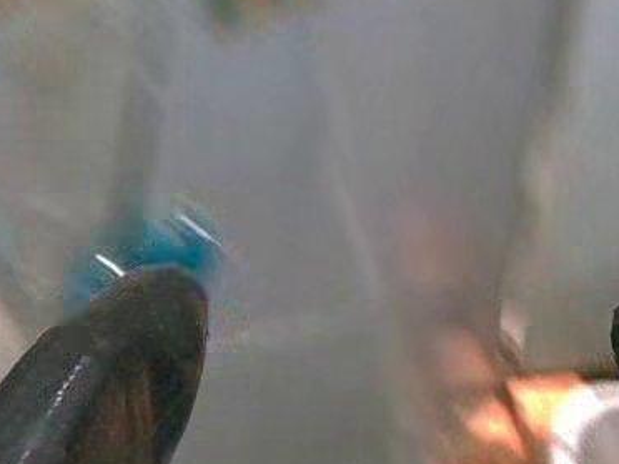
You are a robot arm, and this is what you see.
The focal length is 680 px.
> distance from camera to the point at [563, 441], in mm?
554
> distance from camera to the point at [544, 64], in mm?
586
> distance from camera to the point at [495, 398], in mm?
857
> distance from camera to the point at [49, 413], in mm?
63
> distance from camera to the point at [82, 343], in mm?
73
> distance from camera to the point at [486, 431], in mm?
830
